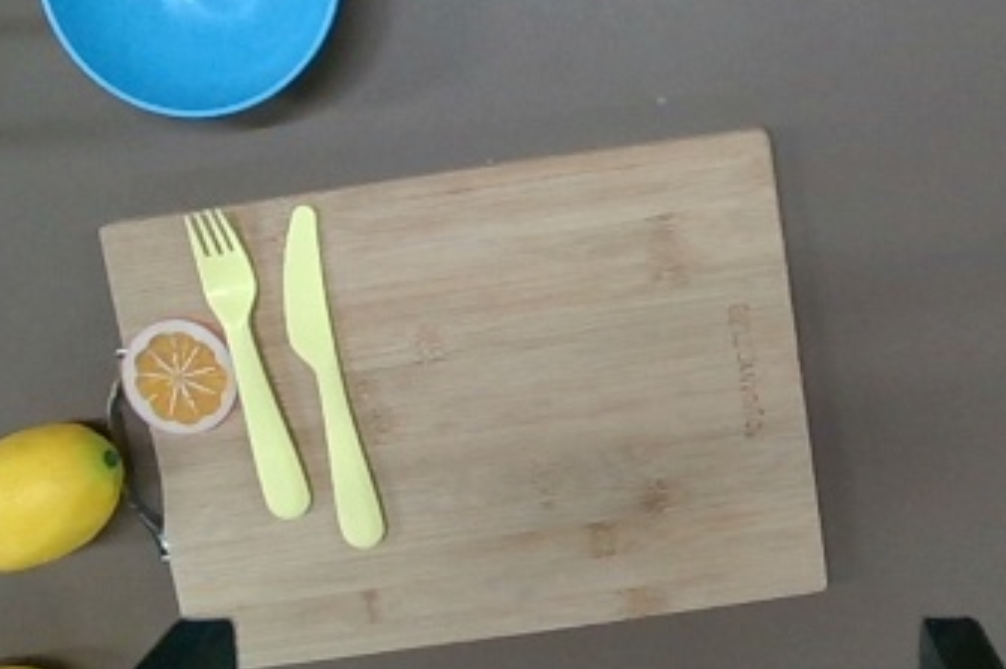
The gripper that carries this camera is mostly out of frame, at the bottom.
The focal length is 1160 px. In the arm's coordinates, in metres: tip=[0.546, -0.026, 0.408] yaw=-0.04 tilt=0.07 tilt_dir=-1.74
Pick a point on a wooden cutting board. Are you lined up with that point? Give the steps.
Wooden cutting board: at (568, 335)
Spot straight below the gripper: (641, 203)
Error right in the picture ≈ -0.036 m
Error up in the picture ≈ -0.065 m
Picture right, in the arm's axes = (cos(yaw), sin(yaw)) = (cos(-0.04), sin(-0.04)) = (0.999, -0.040)
Picture up, in the arm's axes = (-sin(yaw), cos(yaw)) = (0.040, 0.999)
Move = error right * picture right + error up * picture up = -0.036 * (0.999, -0.040) + (-0.065) * (0.040, 0.999) = (-0.039, -0.063) m
New position = tip + move = (0.546, -0.026) + (-0.039, -0.063) = (0.507, -0.089) m
Distance to move = sqrt((-0.039)^2 + (-0.063)^2) = 0.074 m
Lined up (within 0.02 m)? 0.074 >= 0.02, so no
